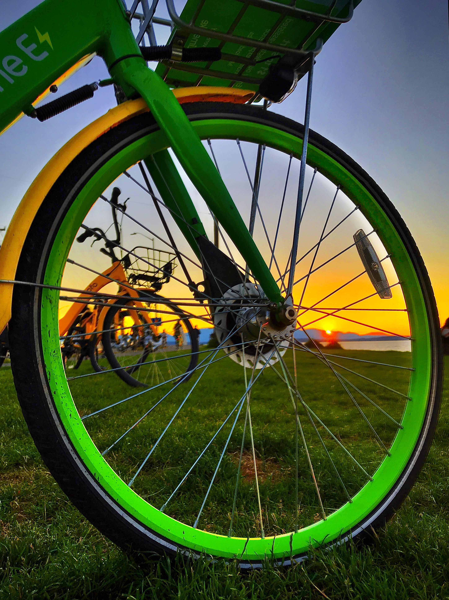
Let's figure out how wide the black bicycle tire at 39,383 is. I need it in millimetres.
565
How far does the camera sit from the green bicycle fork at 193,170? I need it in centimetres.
66.2
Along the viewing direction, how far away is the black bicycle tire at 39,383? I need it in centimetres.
54.9
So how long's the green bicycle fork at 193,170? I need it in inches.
16.8
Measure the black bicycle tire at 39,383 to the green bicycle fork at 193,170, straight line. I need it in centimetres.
36.0
